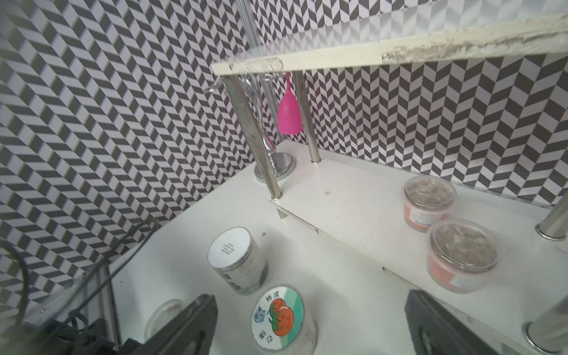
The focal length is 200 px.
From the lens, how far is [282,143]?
0.828m

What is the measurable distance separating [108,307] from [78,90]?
1.508 feet

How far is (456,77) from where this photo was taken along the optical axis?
0.389 meters

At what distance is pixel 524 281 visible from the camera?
0.256 metres

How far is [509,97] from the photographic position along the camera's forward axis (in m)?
0.353

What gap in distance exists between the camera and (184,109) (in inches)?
24.08

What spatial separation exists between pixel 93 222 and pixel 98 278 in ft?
0.448

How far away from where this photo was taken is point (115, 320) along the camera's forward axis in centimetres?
41.3

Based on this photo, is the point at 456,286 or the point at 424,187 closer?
the point at 456,286

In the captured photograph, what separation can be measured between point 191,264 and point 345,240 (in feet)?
1.219

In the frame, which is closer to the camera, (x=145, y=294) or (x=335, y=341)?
(x=335, y=341)

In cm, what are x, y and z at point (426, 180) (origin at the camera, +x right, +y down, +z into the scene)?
(21.0, -0.9, 32.9)

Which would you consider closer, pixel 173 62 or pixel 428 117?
pixel 428 117

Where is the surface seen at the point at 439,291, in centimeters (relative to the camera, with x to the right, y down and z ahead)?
(18.8, 13.3, 26.8)

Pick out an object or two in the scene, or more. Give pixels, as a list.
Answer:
- chrome leg (553, 224)

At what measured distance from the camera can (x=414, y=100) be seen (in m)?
0.462

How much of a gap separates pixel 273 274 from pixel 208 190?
0.461 m

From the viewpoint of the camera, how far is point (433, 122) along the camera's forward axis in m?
0.457
